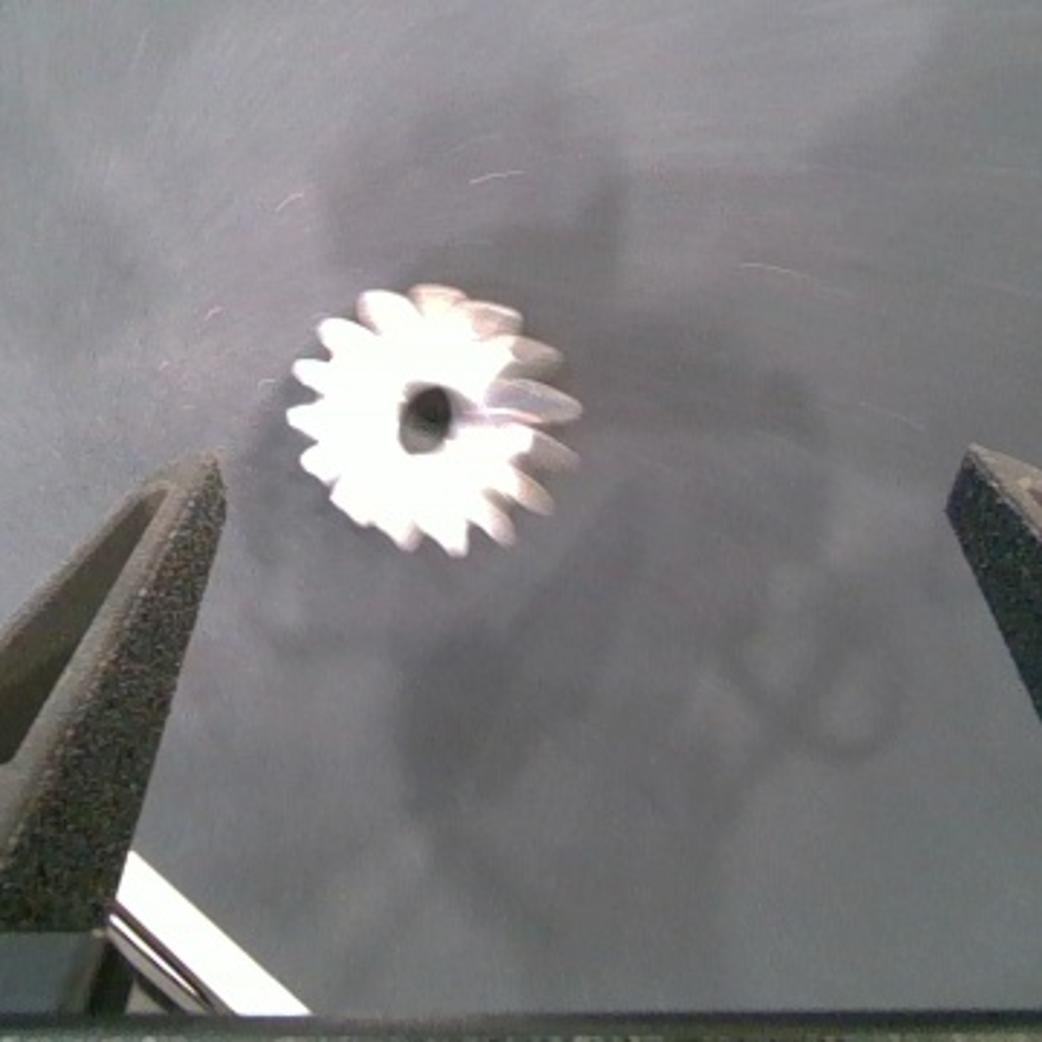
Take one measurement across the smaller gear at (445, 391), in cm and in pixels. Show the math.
True span ≈ 4.8 cm
Edge pixels: (377, 528), (488, 306)
Apparent span = √((488 - 377)² + (528 - 306)²) = 248 px
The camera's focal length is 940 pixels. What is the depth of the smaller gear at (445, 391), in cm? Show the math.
Depth = focal length · true span / apparent span = 940 · 4.8 / 248 = 18.2 cm
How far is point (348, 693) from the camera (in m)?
0.234
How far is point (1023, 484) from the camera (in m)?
0.113
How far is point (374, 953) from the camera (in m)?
0.261
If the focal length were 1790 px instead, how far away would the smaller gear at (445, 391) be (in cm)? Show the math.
Depth = focal length · true span / apparent span = 1790 · 4.8 / 248 = 34.6 cm
